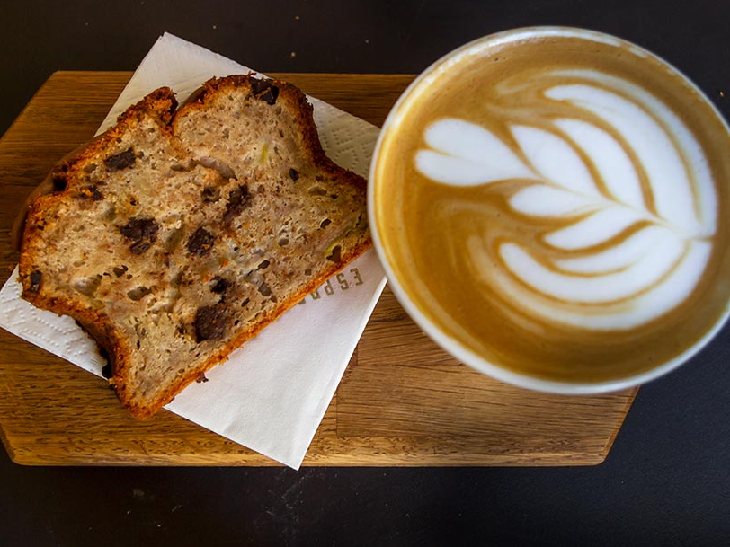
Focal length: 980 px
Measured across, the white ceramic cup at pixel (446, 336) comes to 10.6 cm.
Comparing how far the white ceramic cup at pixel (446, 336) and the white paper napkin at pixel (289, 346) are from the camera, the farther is the white paper napkin.
